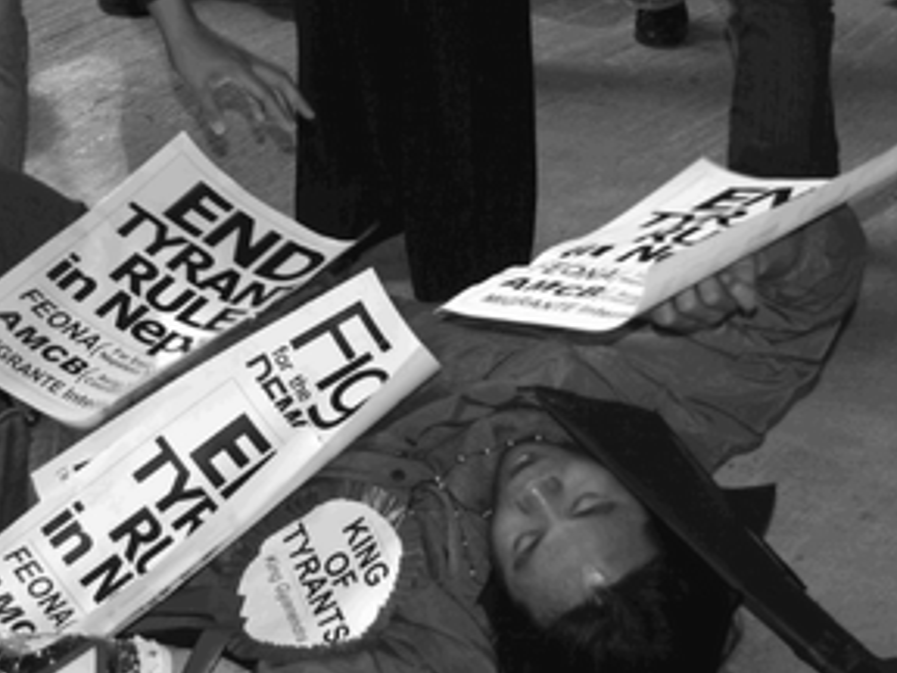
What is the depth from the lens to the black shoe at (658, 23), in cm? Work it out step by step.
Opposite edges: (634, 24), (689, 24)
Real size parallel to the image plane ≈ 12.2 cm
Size in pixels = 689 − 634 = 55 px
Focal length ≈ 2220 px
Depth = focal length × real size / size in pixels = 2220 × 12.2 / 55 = 492.4 cm
